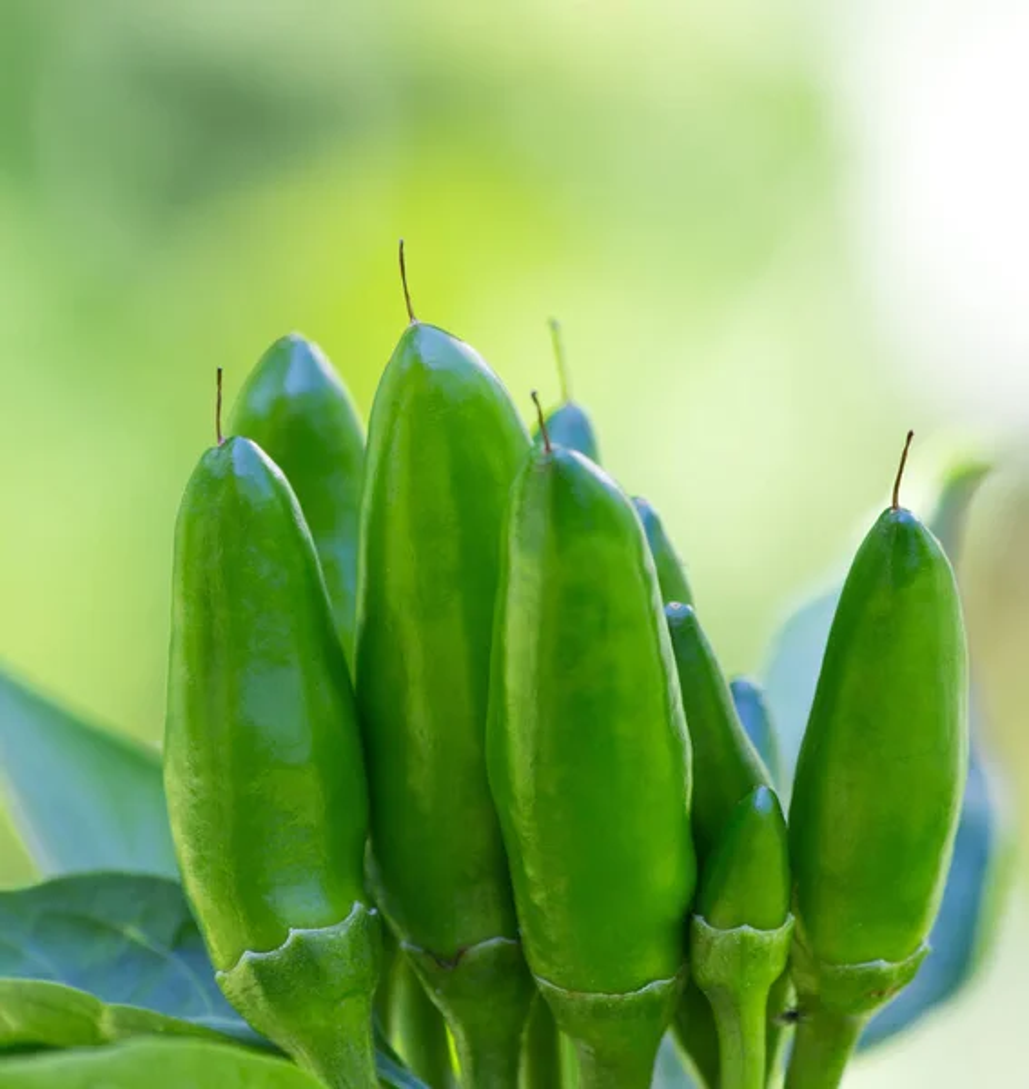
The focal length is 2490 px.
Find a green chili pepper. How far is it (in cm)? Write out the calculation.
Position in the image: (443, 686)
Edges: (421, 323), (465, 1079)
Size in the image = √((465 - 421)² + (1079 - 323)²) = 757 px
True size ≈ 5.5 cm
Depth = focal length × true size / size in the image = 2490 × 5.5 / 757 = 18.1 cm
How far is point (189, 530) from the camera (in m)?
0.175
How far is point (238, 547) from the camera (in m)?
0.174
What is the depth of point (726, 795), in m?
0.185
